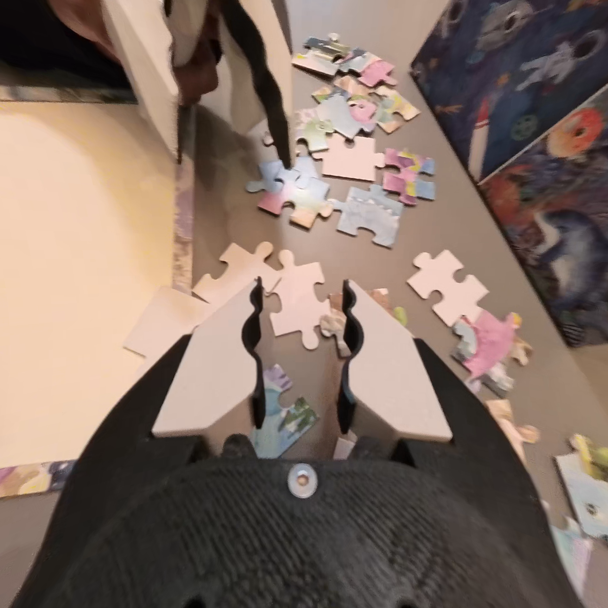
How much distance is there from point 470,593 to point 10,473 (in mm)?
221

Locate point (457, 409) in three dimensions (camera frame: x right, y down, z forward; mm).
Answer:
(41, 28, 68)

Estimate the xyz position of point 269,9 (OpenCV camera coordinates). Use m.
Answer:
(-0.019, -0.167, 0.144)

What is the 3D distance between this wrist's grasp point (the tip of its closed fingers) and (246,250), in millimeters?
64

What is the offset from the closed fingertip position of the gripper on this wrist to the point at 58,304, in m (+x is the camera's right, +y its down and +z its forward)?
(-0.163, 0.015, 0.016)

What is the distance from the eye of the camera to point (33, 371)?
0.16 m

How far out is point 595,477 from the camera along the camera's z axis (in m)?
0.17

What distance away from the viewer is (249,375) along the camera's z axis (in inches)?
3.02

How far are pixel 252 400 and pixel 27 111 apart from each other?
0.31 metres

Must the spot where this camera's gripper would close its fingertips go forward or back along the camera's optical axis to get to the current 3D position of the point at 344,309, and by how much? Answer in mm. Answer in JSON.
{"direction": "back", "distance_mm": 20}

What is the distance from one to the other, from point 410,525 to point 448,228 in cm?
22.5

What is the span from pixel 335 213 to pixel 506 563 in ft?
0.67

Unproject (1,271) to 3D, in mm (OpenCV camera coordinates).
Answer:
(-203, -22, 171)

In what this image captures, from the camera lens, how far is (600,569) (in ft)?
0.51

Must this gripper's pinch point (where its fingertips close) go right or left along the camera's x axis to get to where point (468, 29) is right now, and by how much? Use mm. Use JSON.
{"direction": "right", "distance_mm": 136}

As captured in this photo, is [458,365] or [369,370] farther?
[458,365]

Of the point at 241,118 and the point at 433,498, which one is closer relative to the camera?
the point at 433,498

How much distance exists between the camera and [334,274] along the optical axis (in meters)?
0.20

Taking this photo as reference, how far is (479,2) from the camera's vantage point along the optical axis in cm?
20.2

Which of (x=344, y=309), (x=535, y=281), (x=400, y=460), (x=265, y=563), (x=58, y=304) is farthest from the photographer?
(x=535, y=281)

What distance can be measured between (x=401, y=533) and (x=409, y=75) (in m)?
0.36

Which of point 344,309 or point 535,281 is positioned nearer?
point 344,309

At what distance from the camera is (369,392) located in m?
0.07

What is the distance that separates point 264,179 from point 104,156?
128 millimetres

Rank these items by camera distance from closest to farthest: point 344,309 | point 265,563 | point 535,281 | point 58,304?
1. point 265,563
2. point 344,309
3. point 58,304
4. point 535,281

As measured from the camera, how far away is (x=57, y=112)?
0.21 metres

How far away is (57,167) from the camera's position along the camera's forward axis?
0.20 m
